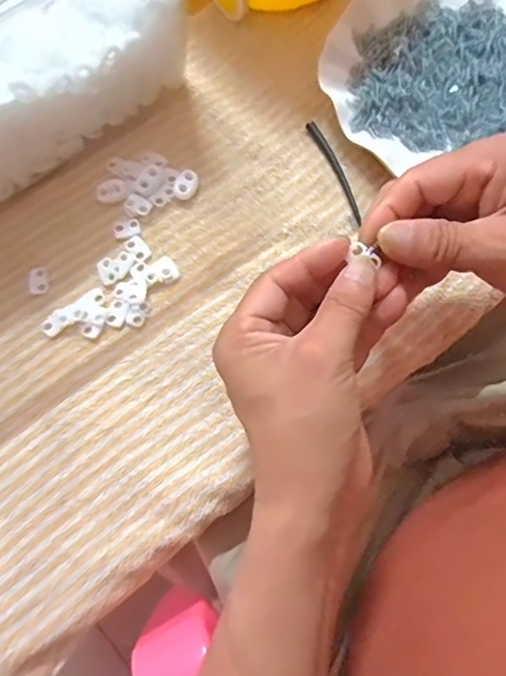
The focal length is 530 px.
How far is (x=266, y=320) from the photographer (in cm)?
26.6

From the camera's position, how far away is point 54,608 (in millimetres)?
303

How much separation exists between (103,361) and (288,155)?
193 mm

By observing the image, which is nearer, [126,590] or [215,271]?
[126,590]

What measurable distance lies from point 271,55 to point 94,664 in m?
0.808

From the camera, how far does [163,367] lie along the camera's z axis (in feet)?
1.113

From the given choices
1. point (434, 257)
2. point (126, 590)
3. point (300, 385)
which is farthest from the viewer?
point (126, 590)

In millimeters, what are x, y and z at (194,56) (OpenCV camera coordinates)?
(-44, -210, 395)

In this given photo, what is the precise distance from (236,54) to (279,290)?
0.230m

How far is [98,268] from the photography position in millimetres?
354

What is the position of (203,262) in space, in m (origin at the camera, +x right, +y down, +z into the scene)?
(-0.033, -0.051, 0.357)

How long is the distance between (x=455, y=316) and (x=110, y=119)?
0.870ft

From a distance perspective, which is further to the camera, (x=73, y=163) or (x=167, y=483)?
(x=73, y=163)

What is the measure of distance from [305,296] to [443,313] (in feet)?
0.357

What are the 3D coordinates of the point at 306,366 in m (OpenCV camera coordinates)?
(0.023, 0.012, 0.231)

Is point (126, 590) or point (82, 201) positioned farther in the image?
point (82, 201)

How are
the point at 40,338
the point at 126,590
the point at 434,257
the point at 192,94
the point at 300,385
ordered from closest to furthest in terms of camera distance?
the point at 300,385 < the point at 434,257 < the point at 126,590 < the point at 40,338 < the point at 192,94

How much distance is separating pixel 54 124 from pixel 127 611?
73.9 centimetres

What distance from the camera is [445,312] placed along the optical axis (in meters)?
0.345

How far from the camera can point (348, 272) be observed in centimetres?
26.3

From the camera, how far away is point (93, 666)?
0.761 m

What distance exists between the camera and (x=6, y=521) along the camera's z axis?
31.3 cm

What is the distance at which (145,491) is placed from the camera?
1.035 ft
